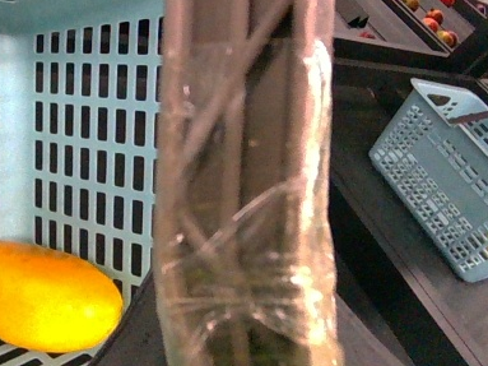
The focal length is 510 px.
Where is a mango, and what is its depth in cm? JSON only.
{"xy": [41, 299], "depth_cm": 30.0}
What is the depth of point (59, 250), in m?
0.36
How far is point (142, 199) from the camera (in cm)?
31.2
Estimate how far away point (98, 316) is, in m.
0.30
